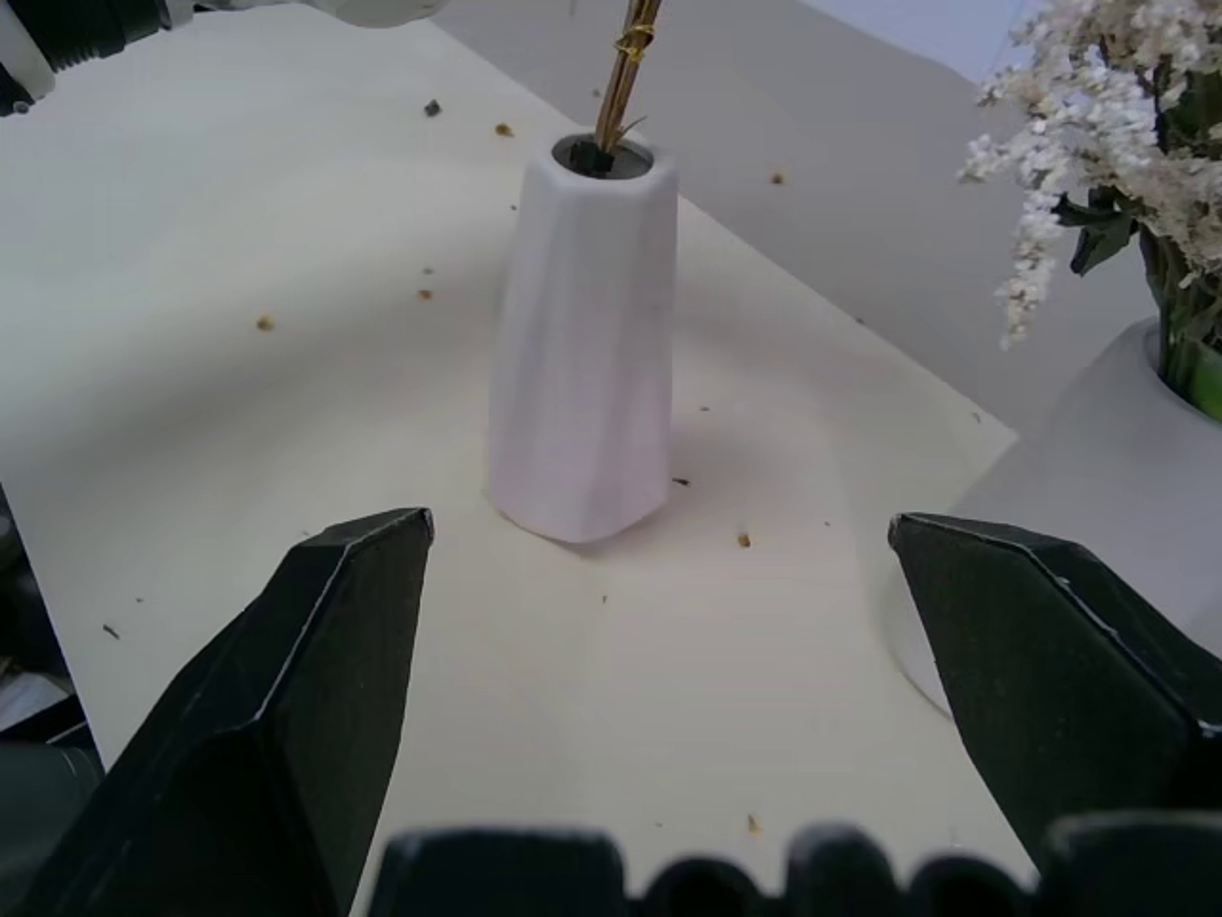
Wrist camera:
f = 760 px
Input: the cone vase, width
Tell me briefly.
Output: Looks like 2.3 inches.
